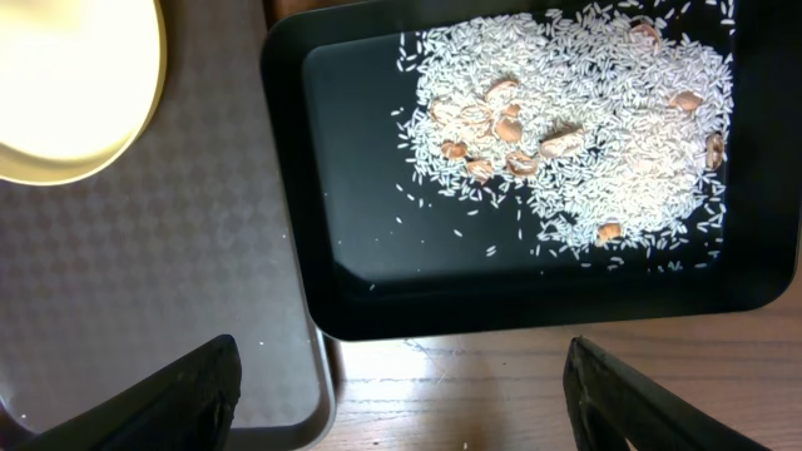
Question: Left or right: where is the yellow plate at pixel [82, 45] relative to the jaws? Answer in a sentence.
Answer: The side of the gripper that the yellow plate at pixel [82, 45] is on is the left.

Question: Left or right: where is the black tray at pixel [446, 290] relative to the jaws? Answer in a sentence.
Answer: The side of the gripper that the black tray at pixel [446, 290] is on is the right.

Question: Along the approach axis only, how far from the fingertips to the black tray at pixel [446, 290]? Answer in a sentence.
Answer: The fingertips would draw level with the black tray at pixel [446, 290] after a forward move of 16.1 centimeters.

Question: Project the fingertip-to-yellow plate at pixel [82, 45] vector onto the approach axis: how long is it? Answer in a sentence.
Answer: The gripper's remaining advance to be level with the yellow plate at pixel [82, 45] is 20.5 centimeters.

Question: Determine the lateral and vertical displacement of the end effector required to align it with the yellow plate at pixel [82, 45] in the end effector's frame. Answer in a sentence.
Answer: To center the yellow plate at pixel [82, 45] on the tool axis, the gripper moves 20.0 centimeters left and 6.8 centimeters up.

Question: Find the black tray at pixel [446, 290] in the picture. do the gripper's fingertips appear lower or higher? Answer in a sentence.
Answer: The gripper's fingertips are lower in the picture.

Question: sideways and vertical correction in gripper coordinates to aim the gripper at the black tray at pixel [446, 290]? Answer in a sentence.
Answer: Aligning the claw with the black tray at pixel [446, 290] in the tool frame takes 3.3 centimeters right and 8.4 centimeters down.

